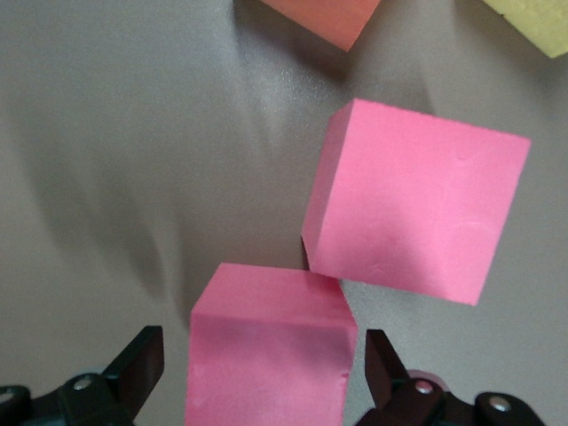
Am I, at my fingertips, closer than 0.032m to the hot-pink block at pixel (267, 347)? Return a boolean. False
